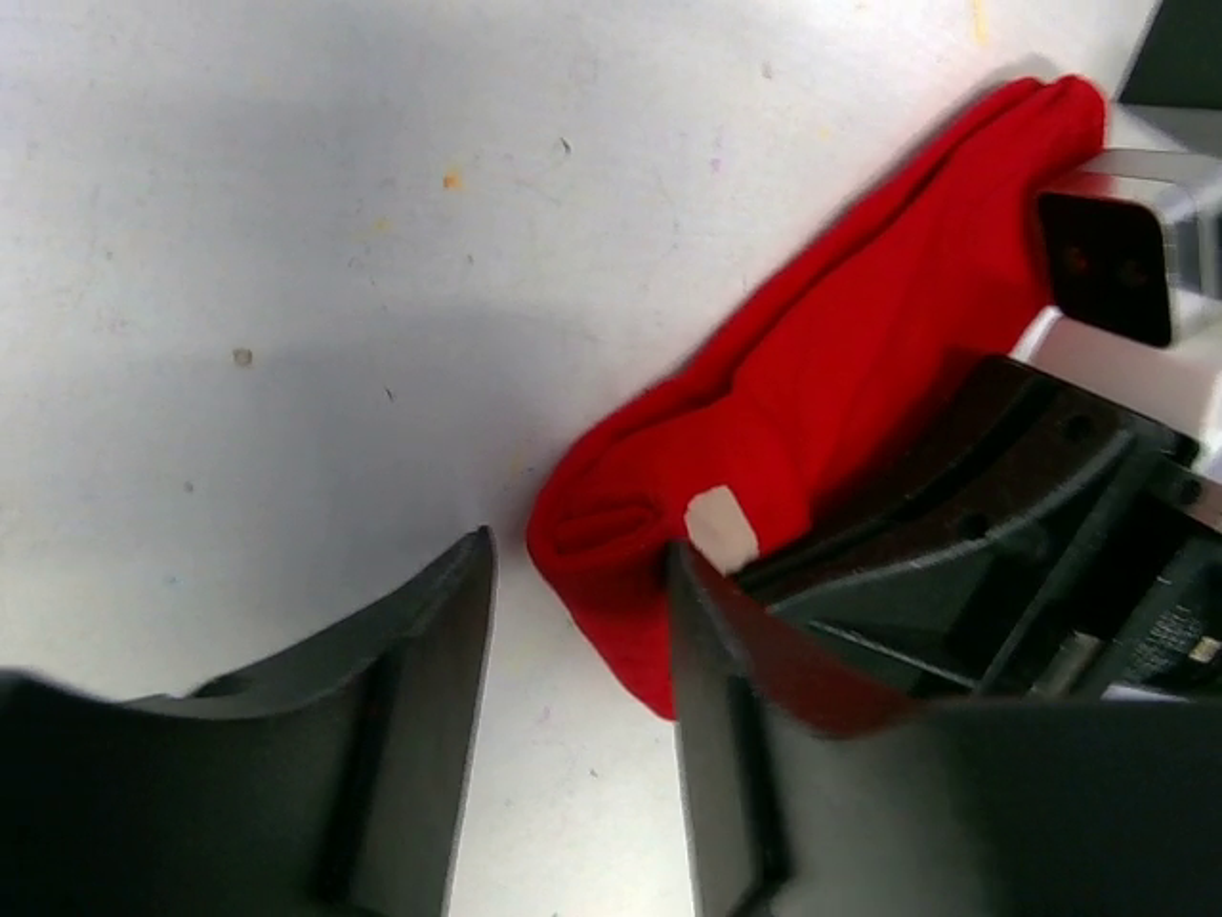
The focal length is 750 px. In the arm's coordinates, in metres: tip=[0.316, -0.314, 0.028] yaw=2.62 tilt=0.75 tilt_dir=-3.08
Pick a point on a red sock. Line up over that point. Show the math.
Red sock: pixel (833, 363)
Spot straight below the gripper: (544, 524)
Error right in the picture ≈ 0.082 m
Error up in the picture ≈ 0.020 m
Picture right, in the arm's axes = (cos(yaw), sin(yaw)) = (cos(2.62), sin(2.62)) = (-0.867, 0.498)
Picture up, in the arm's axes = (-sin(yaw), cos(yaw)) = (-0.498, -0.867)
Move = error right * picture right + error up * picture up = 0.082 * (-0.867, 0.498) + 0.020 * (-0.498, -0.867) = (-0.081, 0.023) m
Goal = tip + move = (0.316, -0.314) + (-0.081, 0.023) = (0.235, -0.291) m
Length of the move = sqrt((-0.081)^2 + 0.023^2) = 0.084 m
Lined up to begin with (within 0.02 m)? 0.084 >= 0.02, so no
